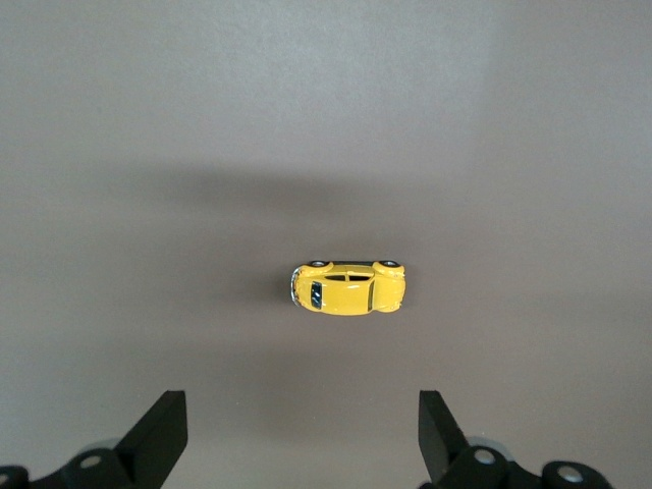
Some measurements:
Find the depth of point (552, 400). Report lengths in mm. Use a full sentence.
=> The distance from the camera to point (552, 400) comes out to 459 mm.
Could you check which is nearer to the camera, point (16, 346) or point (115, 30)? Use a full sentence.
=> Weighing point (16, 346) against point (115, 30) for camera distance, the nearer is point (115, 30).
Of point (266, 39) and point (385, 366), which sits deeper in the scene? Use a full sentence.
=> Of point (266, 39) and point (385, 366), the camera is farther from point (385, 366).
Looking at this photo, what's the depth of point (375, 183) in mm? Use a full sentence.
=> From the lens, point (375, 183) is about 362 mm away.
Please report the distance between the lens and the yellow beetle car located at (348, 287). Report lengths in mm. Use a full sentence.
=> Relative to the camera, the yellow beetle car located at (348, 287) sits at a depth of 355 mm.
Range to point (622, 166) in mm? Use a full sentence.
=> In this image, the depth of point (622, 166) is roughly 373 mm.
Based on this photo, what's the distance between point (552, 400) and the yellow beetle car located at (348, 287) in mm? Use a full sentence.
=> The yellow beetle car located at (348, 287) lies at a distance from point (552, 400) of about 302 mm.
